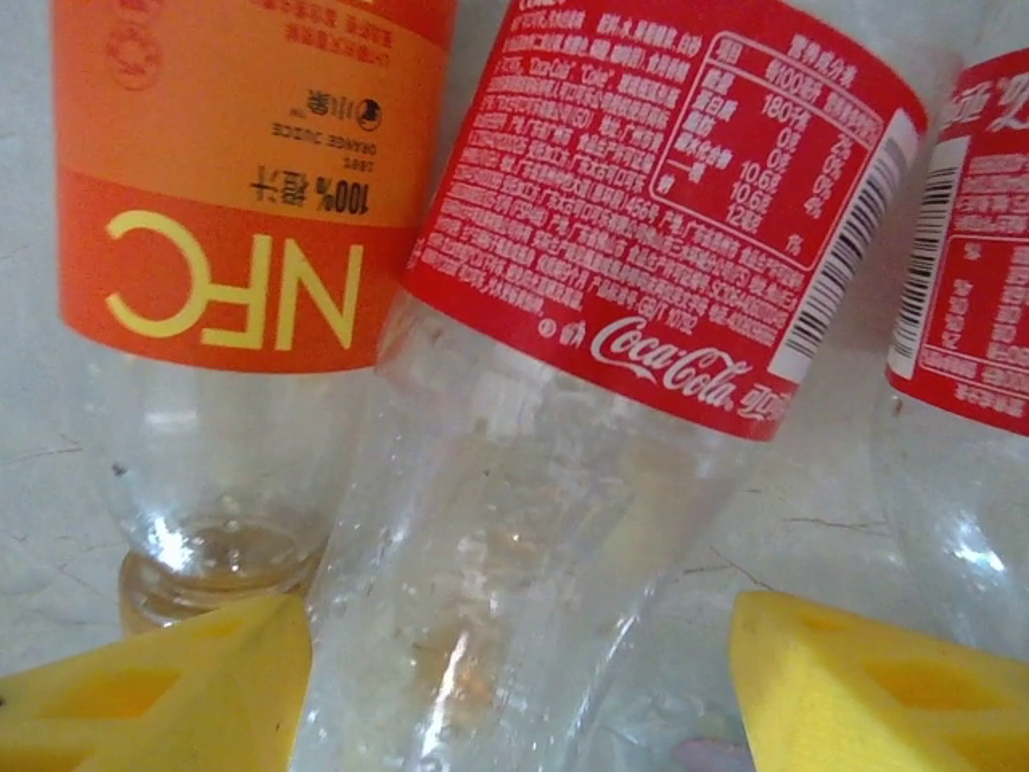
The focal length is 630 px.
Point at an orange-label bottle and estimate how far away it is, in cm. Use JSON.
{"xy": [245, 140], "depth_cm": 8.2}
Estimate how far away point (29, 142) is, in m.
0.155
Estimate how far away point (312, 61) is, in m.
0.081
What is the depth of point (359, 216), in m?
0.094
